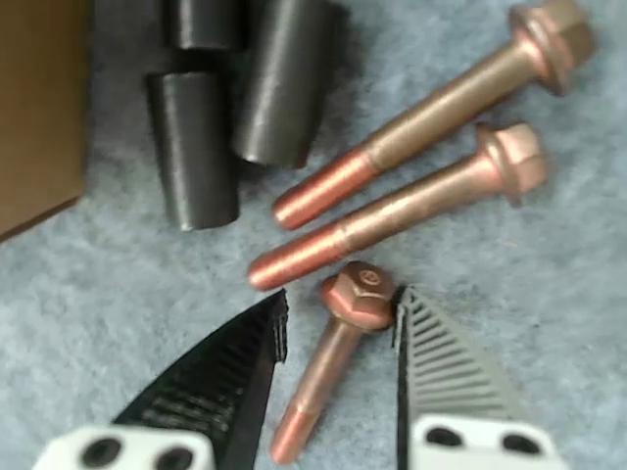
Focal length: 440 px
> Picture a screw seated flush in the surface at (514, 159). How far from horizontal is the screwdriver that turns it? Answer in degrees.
approximately 80°
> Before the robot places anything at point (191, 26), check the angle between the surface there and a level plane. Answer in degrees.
approximately 7°
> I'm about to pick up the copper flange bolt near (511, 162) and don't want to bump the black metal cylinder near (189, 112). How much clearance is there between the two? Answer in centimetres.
approximately 1.4 centimetres
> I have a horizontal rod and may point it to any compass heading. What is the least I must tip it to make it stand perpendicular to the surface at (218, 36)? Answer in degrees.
approximately 68°
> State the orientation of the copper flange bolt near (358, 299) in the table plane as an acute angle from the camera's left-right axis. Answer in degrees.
approximately 75°
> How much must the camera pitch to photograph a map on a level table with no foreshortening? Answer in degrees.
approximately 23°
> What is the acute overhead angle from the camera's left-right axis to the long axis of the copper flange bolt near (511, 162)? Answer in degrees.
approximately 34°
